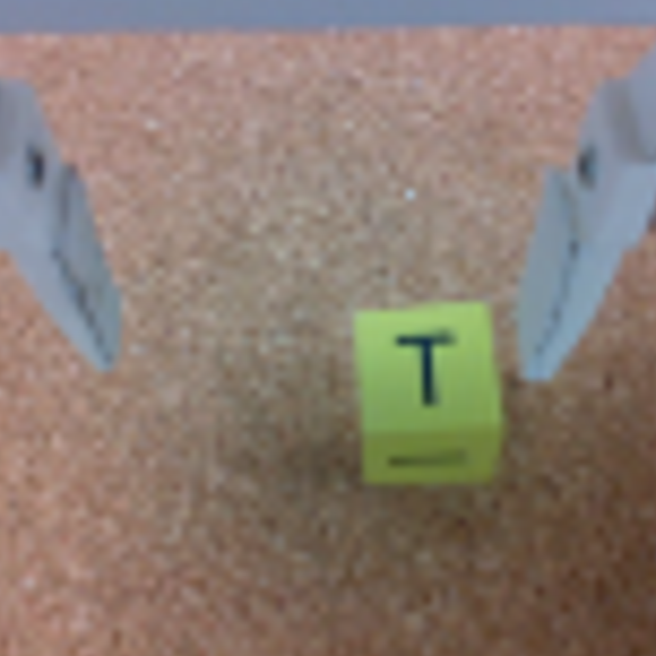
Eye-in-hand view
(1) Point x=608, y=73 or point x=634, y=410: which one is farther away from the camera?
Solution: Point x=608, y=73 is the more distant one.
(2) Would you say point x=453, y=358 sits under 50 centimeters away from the camera?
Solution: Yes
(3) Checking: how far is point x=340, y=107 from my camera right now in cm?
Solution: Estimated at 32.1 centimeters.
